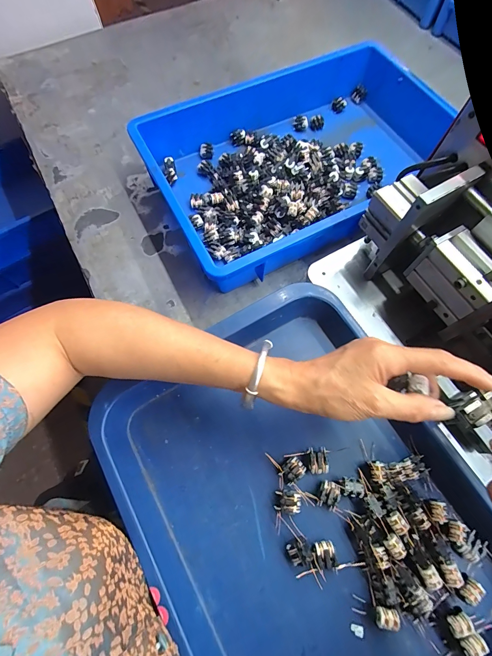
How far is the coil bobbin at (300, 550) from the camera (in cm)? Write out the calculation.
Edge pixels: (296, 537), (296, 567)
Physical size ≈ 2.7 cm
Size in the image = 567 - 537 = 30 px
Focal length ≈ 310 px
Distance from the camera = focal length * physical size / size in the image = 310 * 2.7 / 30 = 27.9 cm
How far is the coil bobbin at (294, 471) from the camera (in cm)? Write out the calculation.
Edge pixels: (294, 456), (294, 483)
Physical size ≈ 2.7 cm
Size in the image = 483 - 456 = 27 px
Distance from the camera = focal length * physical size / size in the image = 310 * 2.7 / 27 = 31.0 cm
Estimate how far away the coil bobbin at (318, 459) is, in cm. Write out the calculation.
Edge pixels: (318, 448), (318, 475)
Physical size ≈ 2.7 cm
Size in the image = 475 - 448 = 27 px
Distance from the camera = focal length * physical size / size in the image = 310 * 2.7 / 27 = 31.0 cm
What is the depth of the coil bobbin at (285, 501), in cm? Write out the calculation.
Edge pixels: (273, 501), (301, 502)
Physical size ≈ 2.7 cm
Size in the image = sqrt((301 - 273)^2 + (502 - 501)^2) = 28 px
Distance from the camera = focal length * physical size / size in the image = 310 * 2.7 / 28 = 29.9 cm
